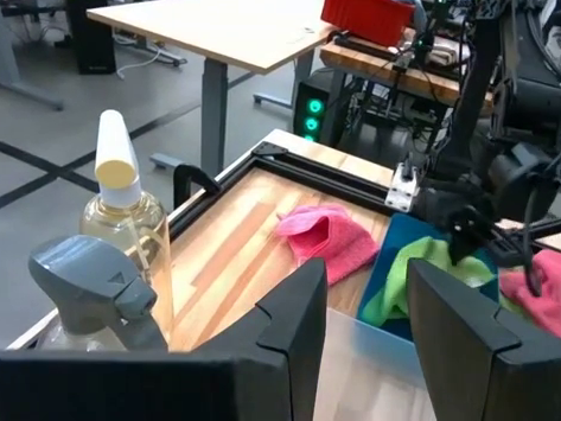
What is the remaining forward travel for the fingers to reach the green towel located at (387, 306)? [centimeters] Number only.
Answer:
34.9
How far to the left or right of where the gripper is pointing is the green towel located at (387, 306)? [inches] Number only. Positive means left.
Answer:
-2.3
